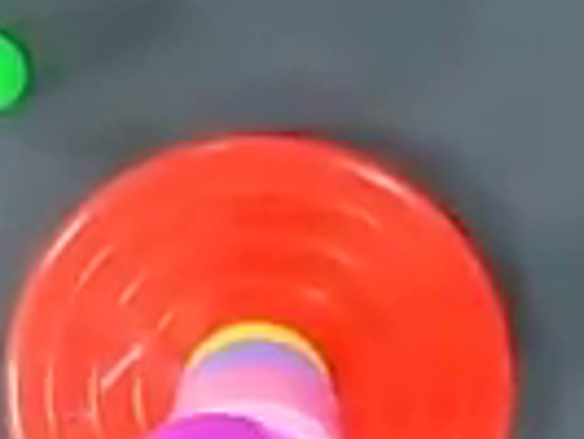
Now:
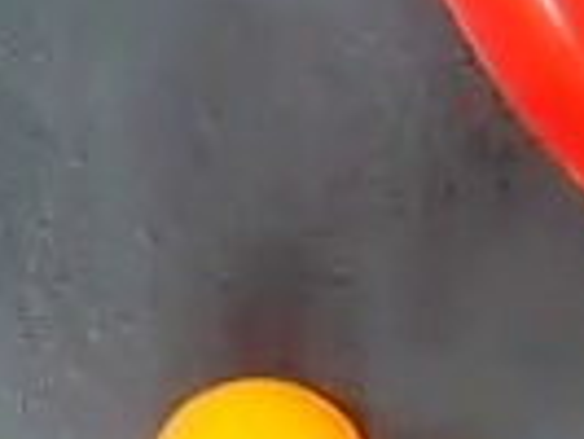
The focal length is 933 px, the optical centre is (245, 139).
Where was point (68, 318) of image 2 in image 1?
out of view
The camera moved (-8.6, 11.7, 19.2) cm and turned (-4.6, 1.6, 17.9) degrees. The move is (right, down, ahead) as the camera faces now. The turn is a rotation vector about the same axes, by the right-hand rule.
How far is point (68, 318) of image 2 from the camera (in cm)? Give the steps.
Same point in image 1: out of view, so can't triangulate
Estimated depth ≈ 13.1 cm
